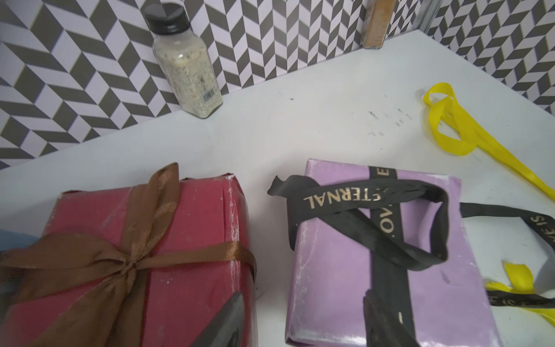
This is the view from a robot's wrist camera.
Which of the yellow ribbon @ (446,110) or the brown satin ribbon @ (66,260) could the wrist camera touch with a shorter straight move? The brown satin ribbon
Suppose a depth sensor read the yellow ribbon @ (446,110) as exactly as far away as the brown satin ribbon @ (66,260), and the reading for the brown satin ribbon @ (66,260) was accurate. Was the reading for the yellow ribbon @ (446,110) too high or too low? Too low
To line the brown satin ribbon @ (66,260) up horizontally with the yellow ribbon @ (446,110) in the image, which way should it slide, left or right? Right
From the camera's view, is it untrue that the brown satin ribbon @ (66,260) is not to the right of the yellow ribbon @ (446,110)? No
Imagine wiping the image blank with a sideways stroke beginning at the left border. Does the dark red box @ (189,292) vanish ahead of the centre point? Yes
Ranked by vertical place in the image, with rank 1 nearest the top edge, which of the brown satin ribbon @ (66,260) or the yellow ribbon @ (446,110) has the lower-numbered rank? The yellow ribbon
